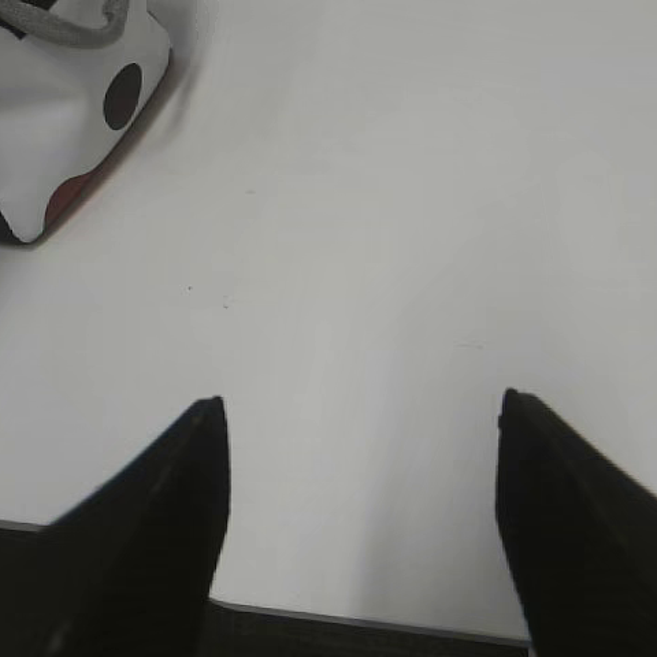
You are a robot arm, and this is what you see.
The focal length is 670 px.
Q1. Determine if the grey handle is positioned left of the end effector. Write 1 for yes and 0 for no.
A1. 1

Q2. What's the distance to the grey handle from the camera position (cm)?
A2. 37.4 centimeters

Q3. I need the offset from my fingertips to the bag at column 39, row 82 along my own left/right, up/down and forward/back axes. Measure in cm.
A3. left 18.4 centimeters, then up 2.7 centimeters, then forward 32.2 centimeters

Q4. In the wrist-mounted camera's frame, is an up or a down shift needed to point at the grey handle?
A4. up

